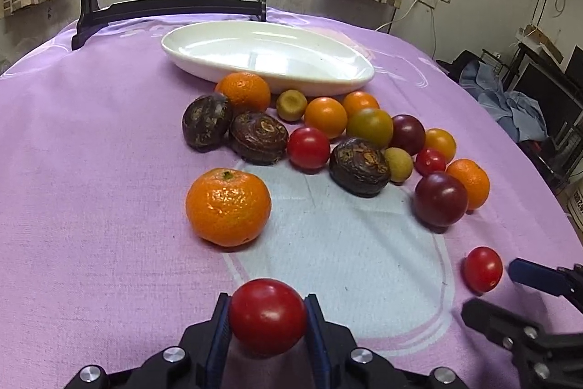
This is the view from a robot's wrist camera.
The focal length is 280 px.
(1) Check whether the width of the red cherry tomato located at [266, 313] is under 60 mm.
A. Yes
B. No
Solution: A
(2) Camera-wise, the red cherry tomato located at [266, 313] or the white oval dish, which is closer?
A. the white oval dish
B. the red cherry tomato
Solution: B
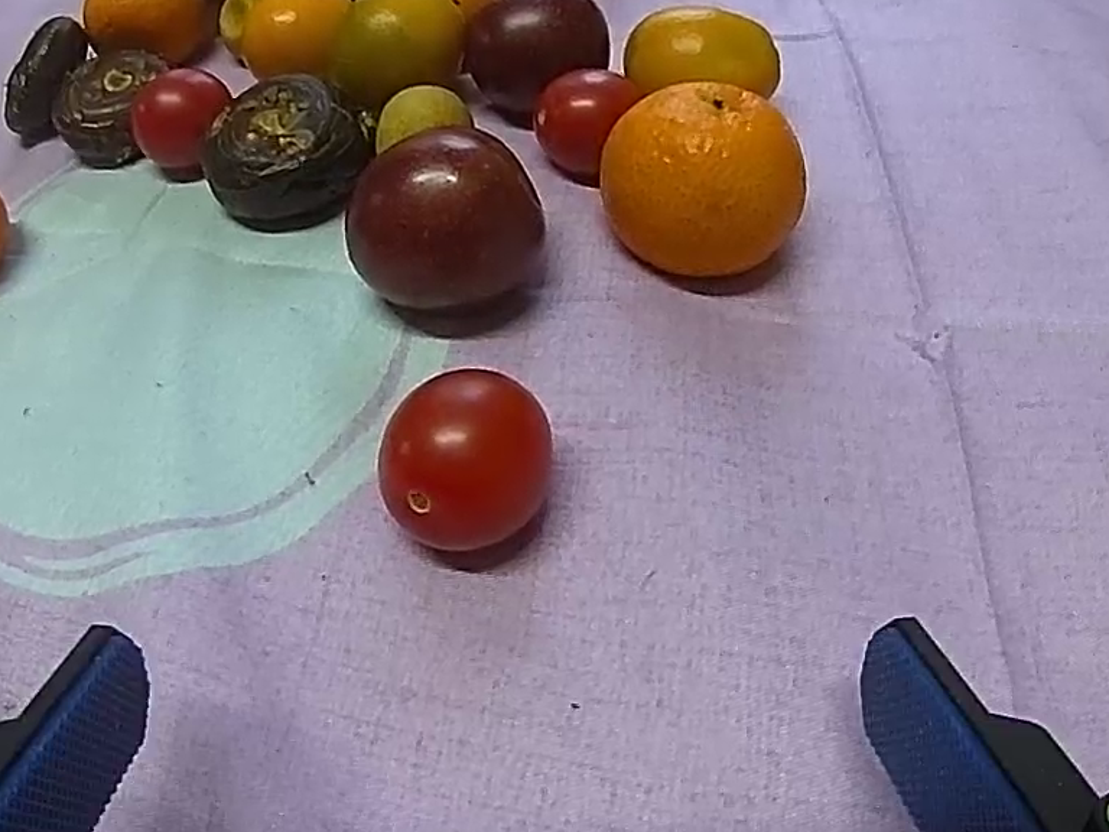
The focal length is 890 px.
(3) Check whether the width of the big orange located at [701, 175] is under 100 mm.
A. Yes
B. No
Solution: A
